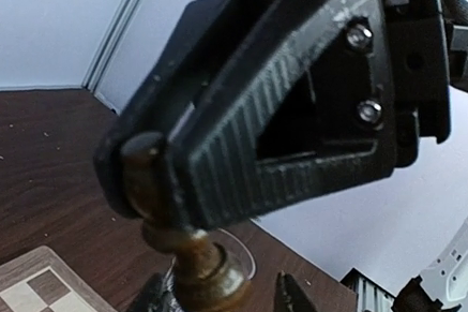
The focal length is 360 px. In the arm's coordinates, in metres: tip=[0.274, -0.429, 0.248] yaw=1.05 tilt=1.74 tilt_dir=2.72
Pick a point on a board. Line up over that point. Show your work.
Board: pixel (32, 298)
Going straight down, the gripper lands at: (223, 290)
Offset right in the picture ≈ -0.072 m
Offset up in the picture ≈ 0.125 m, ignoring height (the point only appears below the landing spot because of the viewpoint)
Picture right, in the arm's axes = (cos(yaw), sin(yaw)) = (cos(1.05), sin(1.05)) = (0.498, 0.867)
Picture up, in the arm's axes = (-sin(yaw), cos(yaw)) = (-0.867, 0.498)
Move = offset right · picture right + offset up · picture up = -0.072 · (0.498, 0.867) + 0.125 · (-0.867, 0.498) = (-0.144, 0.000) m
New position = tip + move = (0.274, -0.429) + (-0.144, 0.000) = (0.130, -0.429) m
Distance to move = √((-0.144)² + 0.000²) = 0.144 m
Lined up before the move (within 0.02 m)? 0.144 ≥ 0.02, so no
